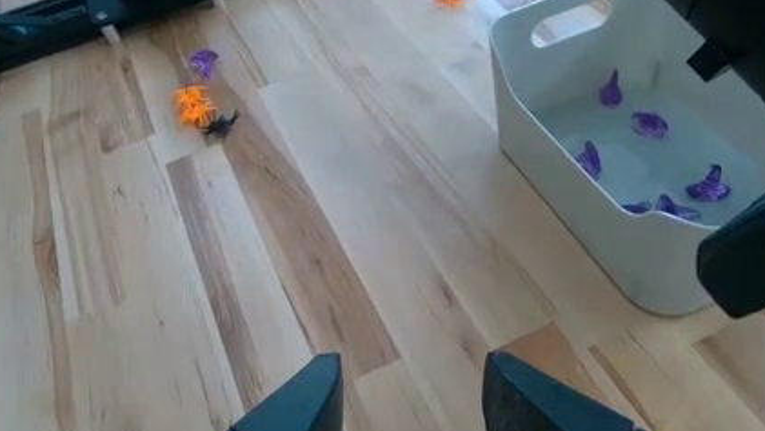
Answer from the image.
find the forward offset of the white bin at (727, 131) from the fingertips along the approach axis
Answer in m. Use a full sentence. Ignoring sideways offset, the white bin at (727, 131) is ahead of the fingertips along the approach axis by 0.281 m.
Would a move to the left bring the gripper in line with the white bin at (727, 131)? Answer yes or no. no
